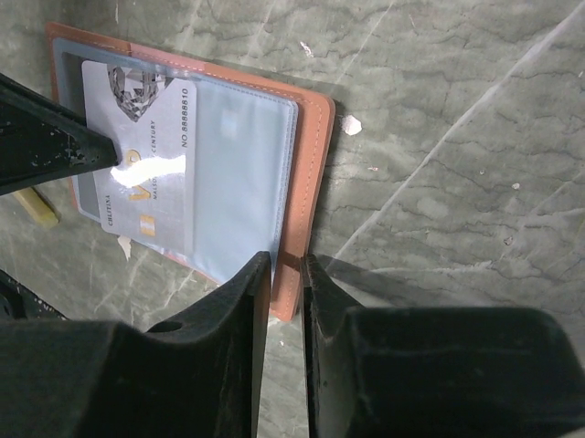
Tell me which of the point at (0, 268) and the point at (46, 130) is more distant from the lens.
point at (0, 268)

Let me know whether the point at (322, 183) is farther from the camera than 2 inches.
Yes.

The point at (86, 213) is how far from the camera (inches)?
8.0

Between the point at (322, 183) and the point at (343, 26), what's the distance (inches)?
2.1

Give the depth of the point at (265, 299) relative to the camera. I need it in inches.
5.0

